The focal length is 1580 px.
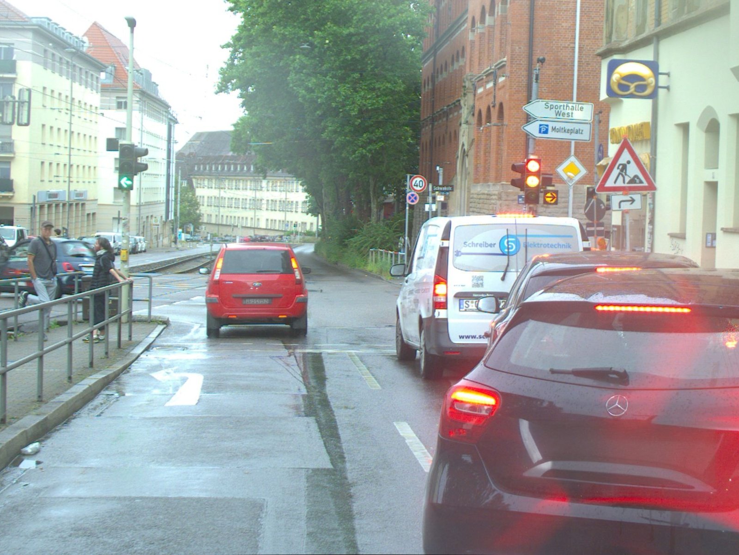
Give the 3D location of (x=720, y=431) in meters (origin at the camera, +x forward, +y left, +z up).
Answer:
(5.55, -1.23, -0.54)

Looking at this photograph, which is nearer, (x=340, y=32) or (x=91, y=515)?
(x=91, y=515)

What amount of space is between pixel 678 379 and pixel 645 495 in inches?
16.7

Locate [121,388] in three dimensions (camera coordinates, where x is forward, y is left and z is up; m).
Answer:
(16.71, 2.62, -1.16)

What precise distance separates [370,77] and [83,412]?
64.4 metres

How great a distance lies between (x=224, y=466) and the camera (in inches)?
412

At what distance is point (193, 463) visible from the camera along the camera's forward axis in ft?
35.4

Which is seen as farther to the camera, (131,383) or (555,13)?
(555,13)

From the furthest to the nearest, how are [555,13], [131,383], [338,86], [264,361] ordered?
[338,86] > [555,13] > [264,361] > [131,383]

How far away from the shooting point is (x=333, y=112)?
7677 cm

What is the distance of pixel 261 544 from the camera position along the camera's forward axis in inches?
312

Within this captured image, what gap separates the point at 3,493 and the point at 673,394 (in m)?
5.34

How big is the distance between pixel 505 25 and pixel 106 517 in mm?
54205

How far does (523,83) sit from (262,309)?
3106cm

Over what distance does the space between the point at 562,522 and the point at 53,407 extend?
29.7 ft

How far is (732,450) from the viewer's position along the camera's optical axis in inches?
218

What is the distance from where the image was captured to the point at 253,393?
16256 mm

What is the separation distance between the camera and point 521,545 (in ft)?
19.0

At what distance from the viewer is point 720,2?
2569cm

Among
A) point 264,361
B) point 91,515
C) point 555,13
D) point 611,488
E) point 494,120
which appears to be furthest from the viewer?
point 494,120

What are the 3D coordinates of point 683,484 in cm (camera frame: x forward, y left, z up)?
(552, -109, -72)

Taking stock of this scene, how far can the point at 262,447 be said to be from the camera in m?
11.6

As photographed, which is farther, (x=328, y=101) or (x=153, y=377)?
(x=328, y=101)
